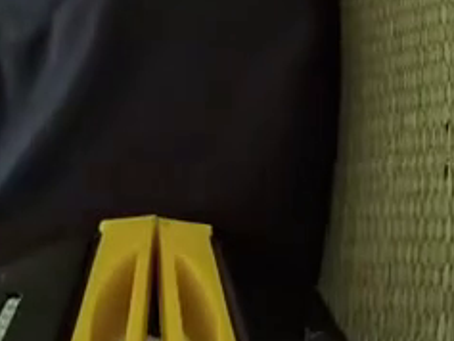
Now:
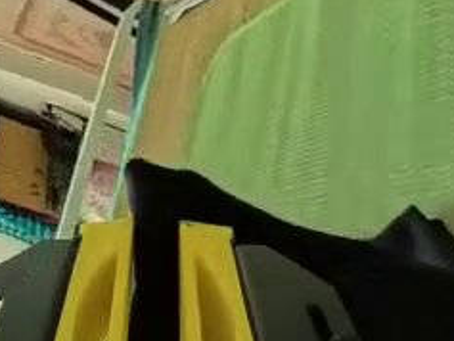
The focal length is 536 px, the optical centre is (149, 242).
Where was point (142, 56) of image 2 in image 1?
out of view
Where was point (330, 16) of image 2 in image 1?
out of view
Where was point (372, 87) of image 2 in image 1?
out of view
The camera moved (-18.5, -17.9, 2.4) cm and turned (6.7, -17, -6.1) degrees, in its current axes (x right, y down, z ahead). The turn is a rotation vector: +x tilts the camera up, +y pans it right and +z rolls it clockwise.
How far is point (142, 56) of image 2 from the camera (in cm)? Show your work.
Same point in image 1: out of view, so can't triangulate
Depth ≈ 127.3 cm
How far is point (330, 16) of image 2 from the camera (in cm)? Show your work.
Same point in image 1: out of view, so can't triangulate
Depth ≈ 63.5 cm
